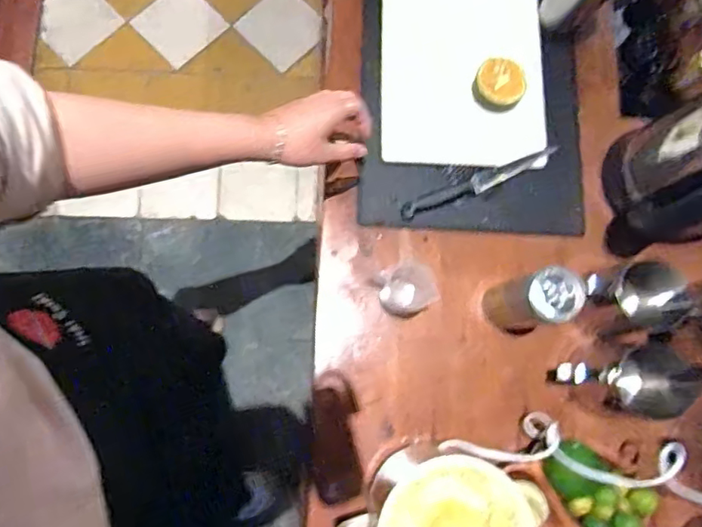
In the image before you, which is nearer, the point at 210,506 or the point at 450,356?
the point at 450,356

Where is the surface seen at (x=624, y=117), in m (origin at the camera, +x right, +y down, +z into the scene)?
(0.366, -0.197, 0.744)

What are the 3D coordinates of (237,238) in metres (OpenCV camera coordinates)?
(-0.277, -0.062, 1.308)

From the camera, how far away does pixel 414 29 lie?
0.726m

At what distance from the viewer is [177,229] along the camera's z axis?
1.296m

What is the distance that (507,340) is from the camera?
0.677 metres

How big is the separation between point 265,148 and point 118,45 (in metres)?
1.089

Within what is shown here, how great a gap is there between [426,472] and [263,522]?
80.9 cm

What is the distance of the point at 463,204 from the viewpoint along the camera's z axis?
2.296ft

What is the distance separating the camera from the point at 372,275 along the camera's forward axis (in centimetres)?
67.9

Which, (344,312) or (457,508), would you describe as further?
(344,312)

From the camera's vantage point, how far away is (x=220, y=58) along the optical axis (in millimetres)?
1370

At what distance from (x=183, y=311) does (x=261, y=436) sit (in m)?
0.335

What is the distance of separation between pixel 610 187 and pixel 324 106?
39.4 cm

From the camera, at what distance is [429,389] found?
662 mm

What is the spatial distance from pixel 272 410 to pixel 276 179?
1.777ft

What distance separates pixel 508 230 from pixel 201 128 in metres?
0.420

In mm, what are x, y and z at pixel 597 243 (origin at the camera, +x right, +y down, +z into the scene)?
(305, -26, 692)

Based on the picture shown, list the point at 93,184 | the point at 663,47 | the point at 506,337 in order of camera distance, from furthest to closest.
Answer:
the point at 663,47 → the point at 506,337 → the point at 93,184

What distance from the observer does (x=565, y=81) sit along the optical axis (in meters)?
0.773

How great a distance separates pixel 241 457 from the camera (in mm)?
1210

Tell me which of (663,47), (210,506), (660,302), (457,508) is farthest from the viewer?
(210,506)
